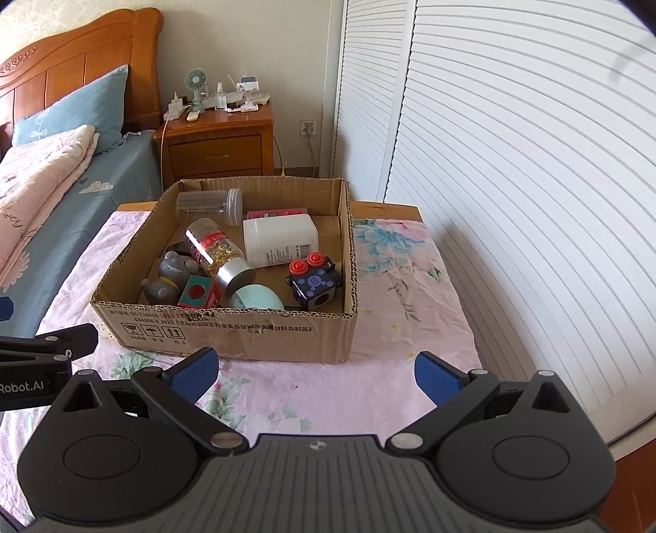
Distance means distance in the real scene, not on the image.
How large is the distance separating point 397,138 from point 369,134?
298 millimetres

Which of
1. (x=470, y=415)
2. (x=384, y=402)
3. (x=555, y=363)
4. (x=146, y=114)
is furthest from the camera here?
(x=146, y=114)

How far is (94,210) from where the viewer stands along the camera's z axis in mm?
643

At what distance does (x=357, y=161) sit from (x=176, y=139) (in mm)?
722

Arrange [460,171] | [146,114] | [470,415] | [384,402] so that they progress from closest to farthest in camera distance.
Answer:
1. [470,415]
2. [384,402]
3. [460,171]
4. [146,114]

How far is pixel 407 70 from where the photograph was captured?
0.591 meters

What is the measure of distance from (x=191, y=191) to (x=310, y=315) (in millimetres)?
280

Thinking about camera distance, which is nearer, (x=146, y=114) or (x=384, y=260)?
(x=384, y=260)

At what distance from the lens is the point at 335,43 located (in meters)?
1.109

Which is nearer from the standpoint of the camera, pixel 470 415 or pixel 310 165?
pixel 470 415

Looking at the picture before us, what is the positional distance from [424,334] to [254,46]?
4.699 ft

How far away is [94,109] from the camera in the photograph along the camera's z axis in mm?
814

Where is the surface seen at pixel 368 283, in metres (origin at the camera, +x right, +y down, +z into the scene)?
(0.061, 0.002, 0.373)

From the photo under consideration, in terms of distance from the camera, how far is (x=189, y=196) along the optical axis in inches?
15.34

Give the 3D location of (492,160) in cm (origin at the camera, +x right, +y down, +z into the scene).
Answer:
(27.6, -19.2, 40.4)

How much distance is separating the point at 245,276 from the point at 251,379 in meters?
0.104

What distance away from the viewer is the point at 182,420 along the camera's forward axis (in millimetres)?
61

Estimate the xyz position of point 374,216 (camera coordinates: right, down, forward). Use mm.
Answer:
(89, -103, 476)

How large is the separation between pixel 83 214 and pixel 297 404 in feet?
2.528

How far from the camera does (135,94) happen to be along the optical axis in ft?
3.133

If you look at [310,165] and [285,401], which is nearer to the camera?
[285,401]

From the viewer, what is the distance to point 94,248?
0.398m

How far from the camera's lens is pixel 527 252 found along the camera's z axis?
0.364 meters
